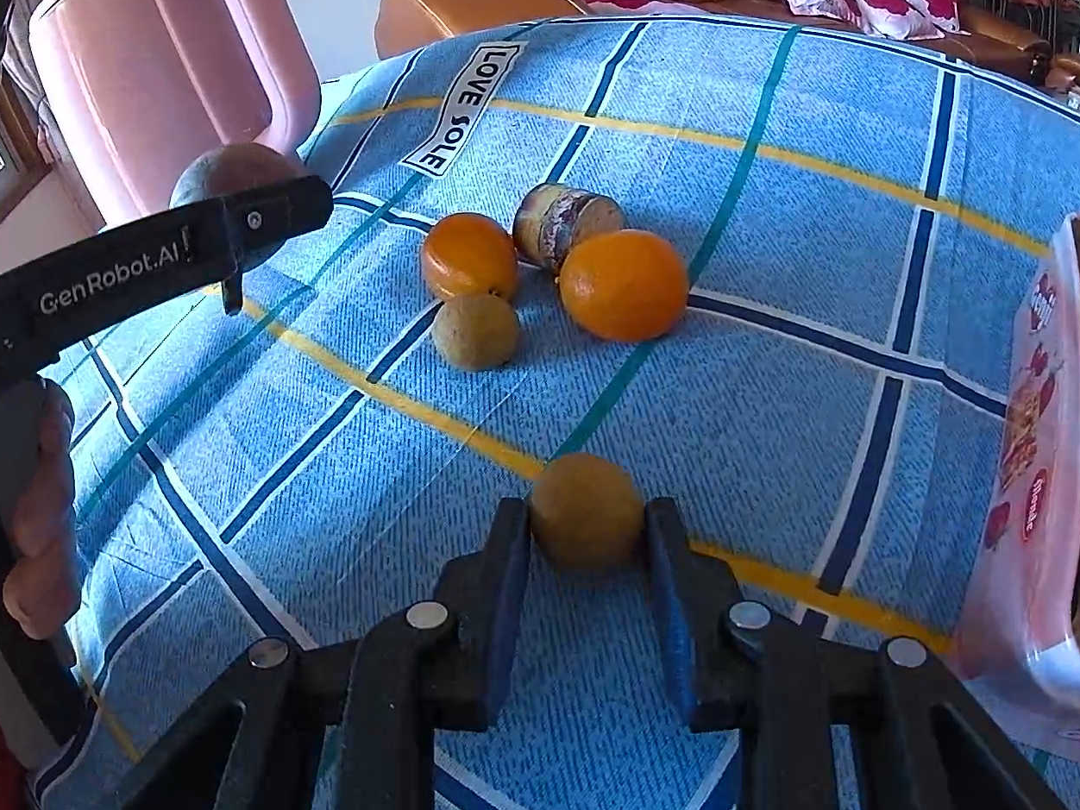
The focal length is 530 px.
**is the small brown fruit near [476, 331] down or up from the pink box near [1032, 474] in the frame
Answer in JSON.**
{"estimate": "up"}

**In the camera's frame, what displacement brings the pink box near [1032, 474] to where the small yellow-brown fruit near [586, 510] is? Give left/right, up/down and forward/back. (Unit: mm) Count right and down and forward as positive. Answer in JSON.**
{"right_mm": -102, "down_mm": 5, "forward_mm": 21}

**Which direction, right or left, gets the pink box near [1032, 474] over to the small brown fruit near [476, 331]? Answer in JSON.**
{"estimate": "left"}

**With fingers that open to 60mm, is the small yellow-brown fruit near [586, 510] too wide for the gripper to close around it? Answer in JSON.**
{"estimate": false}

